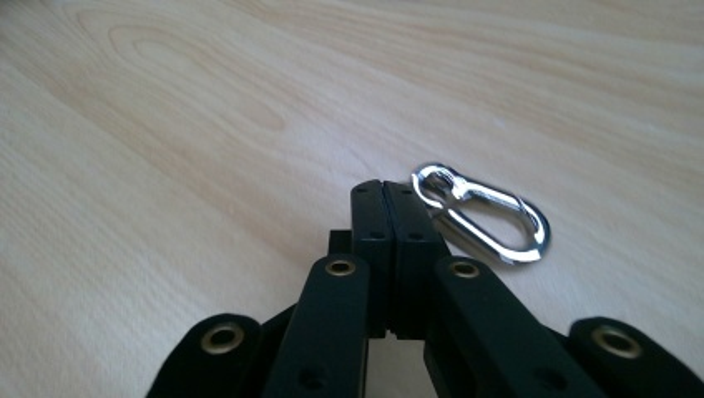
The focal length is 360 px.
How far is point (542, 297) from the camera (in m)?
0.110
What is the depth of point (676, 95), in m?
0.140
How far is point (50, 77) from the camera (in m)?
0.178
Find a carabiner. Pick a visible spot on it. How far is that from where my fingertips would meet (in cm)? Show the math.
Where the fingertips would meet: pixel (379, 219), depth ≈ 11.2 cm
Carabiner: pixel (435, 179), depth ≈ 13.1 cm
Ahead = object depth - fingertip depth = 13.1 - 11.2 = 1.9 cm
Right of the fingertips ≈ 2.2 cm
Down from the fingertips ≈ -1.3 cm
Distance = √(ahead² + right² + down²) = √(1.9² + 2.2² + (-1.3)²) = 3.2 cm
